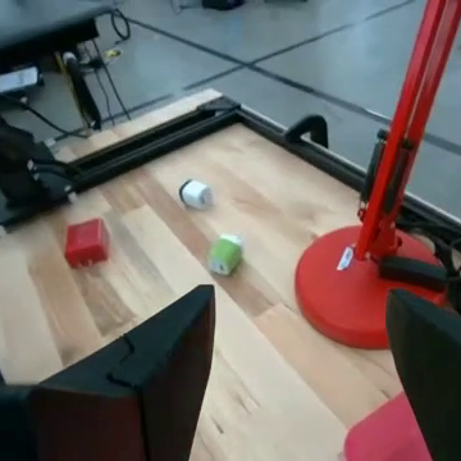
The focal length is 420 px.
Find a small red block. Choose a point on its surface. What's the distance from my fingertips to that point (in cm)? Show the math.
Where the fingertips would meet: at (302, 304), depth: about 10.9 cm
Small red block: at (87, 234), depth: about 51.9 cm
Forward = object depth - fingertip depth = 51.9 - 10.9 = 41.0 cm
Right of the fingertips: about -22.9 cm
Down from the fingertips: about -1.6 cm
Total distance = sqrt(forward^2 + right^2 + down^2) = sqrt(41.0^2 + (-22.9)^2 + (-1.6)^2) = 47.0 cm
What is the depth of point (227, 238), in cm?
47.4
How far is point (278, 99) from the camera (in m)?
2.978
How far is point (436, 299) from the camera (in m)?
0.378
